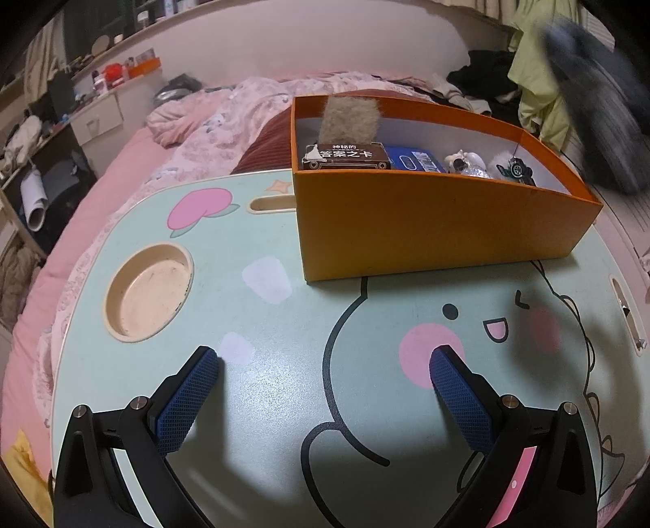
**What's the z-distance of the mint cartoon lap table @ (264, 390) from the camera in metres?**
0.101 metres

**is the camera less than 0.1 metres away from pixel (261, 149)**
no

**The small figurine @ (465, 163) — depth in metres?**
0.165 metres

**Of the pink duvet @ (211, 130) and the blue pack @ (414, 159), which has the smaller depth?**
the blue pack

